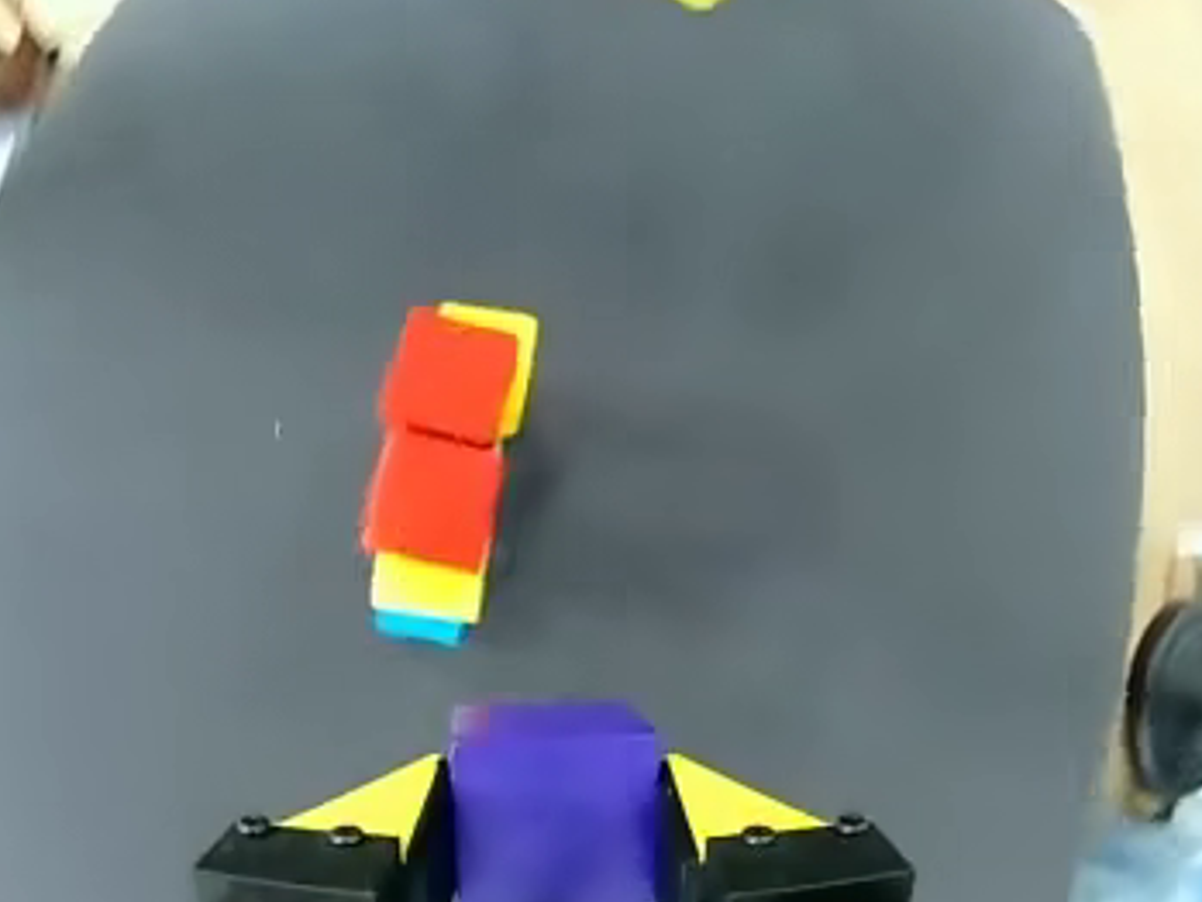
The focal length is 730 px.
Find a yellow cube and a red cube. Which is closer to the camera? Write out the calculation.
Yellow cube: pixel (408, 586), depth ≈ 19.7 cm
Red cube: pixel (446, 387), depth ≈ 17.6 cm
Compare the depths: 17.6 < 19.7
Answer: red cube
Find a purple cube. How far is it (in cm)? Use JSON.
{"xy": [552, 783], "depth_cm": 9.2}
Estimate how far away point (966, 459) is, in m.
0.324
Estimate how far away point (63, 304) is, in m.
0.278
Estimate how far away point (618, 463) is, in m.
0.302
